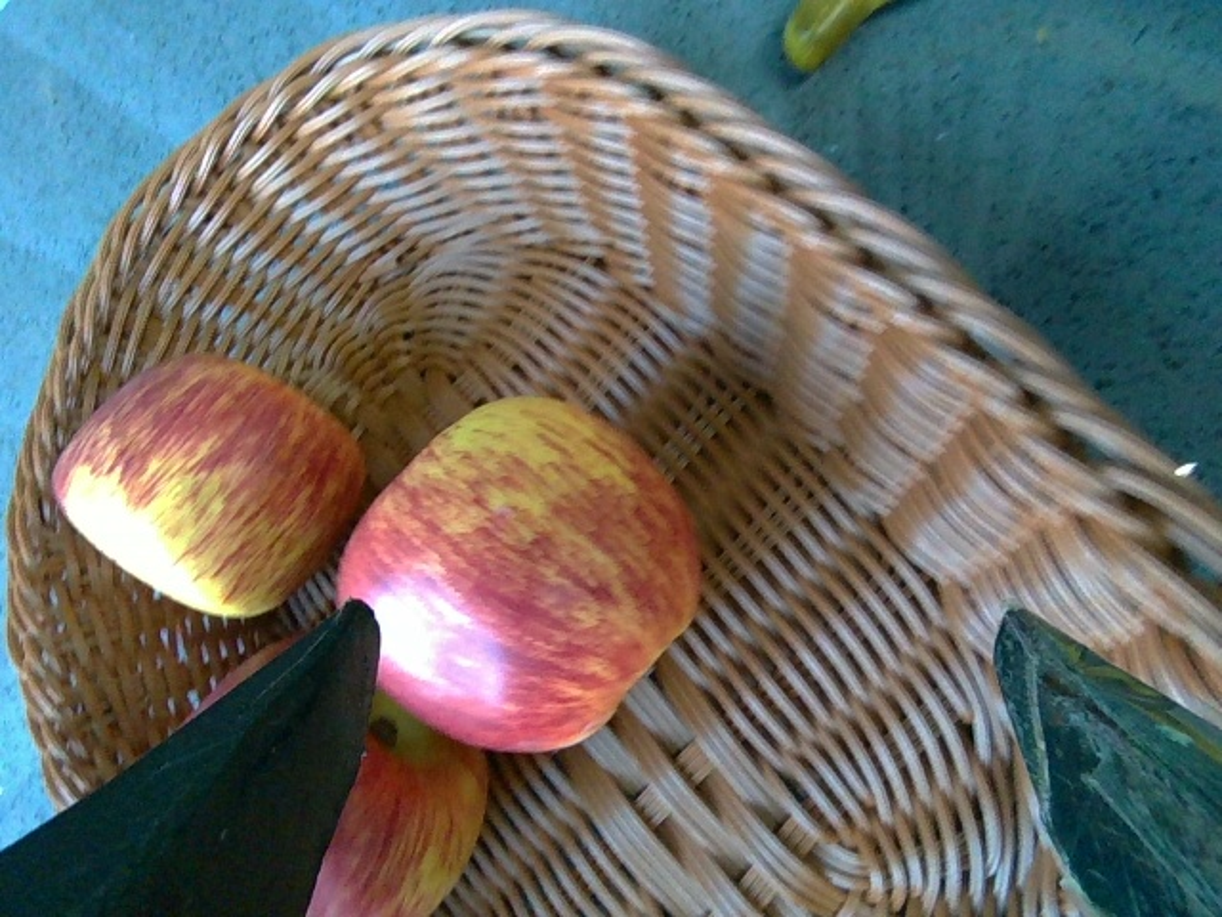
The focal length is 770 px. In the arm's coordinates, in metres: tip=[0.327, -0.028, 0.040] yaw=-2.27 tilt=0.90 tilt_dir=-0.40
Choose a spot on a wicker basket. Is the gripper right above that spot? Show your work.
Wicker basket: at (455, 214)
Spot straight below the gripper: (766, 674)
Error right in the picture ≈ -0.085 m
Error up in the picture ≈ 0.136 m
Picture right, in the arm's axes = (cos(yaw), sin(yaw)) = (cos(-2.27), sin(-2.27)) = (-0.644, -0.765)
Picture up, in the arm's axes = (-sin(yaw), cos(yaw)) = (0.765, -0.644)
Move = error right * picture right + error up * picture up = -0.085 * (-0.644, -0.765) + 0.136 * (0.765, -0.644) = (0.159, -0.023) m
New position = tip + move = (0.327, -0.028) + (0.159, -0.023) = (0.486, -0.051) m
Length of the move = sqrt(0.159^2 + (-0.023)^2) = 0.161 m
Lined up (within 0.02 m)? 0.161 >= 0.02, so no
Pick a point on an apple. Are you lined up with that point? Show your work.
Apple: at (524, 564)
Spot straight below the gripper: (766, 674)
Error right in the picture ≈ -0.035 m
Error up in the picture ≈ 0.016 m
Picture right, in the arm's axes = (cos(yaw), sin(yaw)) = (cos(-2.27), sin(-2.27)) = (-0.644, -0.765)
Picture up, in the arm's axes = (-sin(yaw), cos(yaw)) = (0.765, -0.644)
Move = error right * picture right + error up * picture up = -0.035 * (-0.644, -0.765) + 0.016 * (0.765, -0.644) = (0.035, 0.016) m
New position = tip + move = (0.327, -0.028) + (0.035, 0.016) = (0.362, -0.012) m
Length of the move = sqrt(0.035^2 + 0.016^2) = 0.038 m
Lined up (within 0.02 m)? 0.038 >= 0.02, so no
